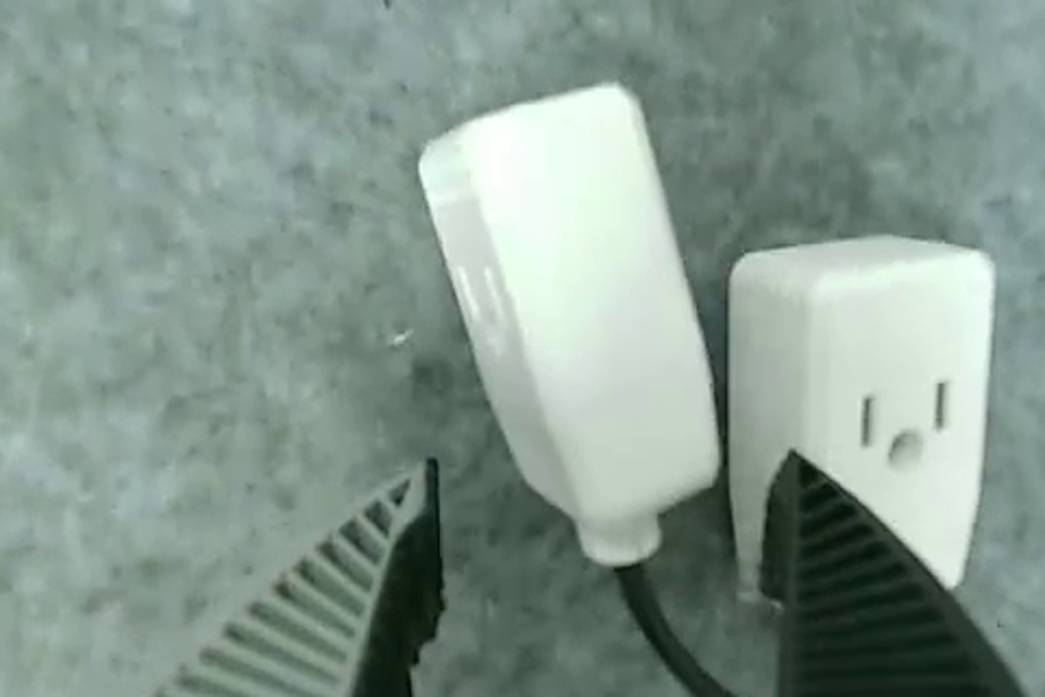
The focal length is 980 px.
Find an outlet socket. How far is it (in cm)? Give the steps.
Pixel: (874, 388)
Edges: (730, 419), (985, 419)
Apparent size = 985 − 730 = 255 px
Physical size ≈ 3.4 cm
Depth = focal length × physical size / apparent size = 980 × 3.4 / 255 = 13.1 cm
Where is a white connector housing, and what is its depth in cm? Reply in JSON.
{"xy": [567, 303], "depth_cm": 11.4}
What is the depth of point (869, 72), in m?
0.15
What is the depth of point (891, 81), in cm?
15.1
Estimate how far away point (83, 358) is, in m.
0.12
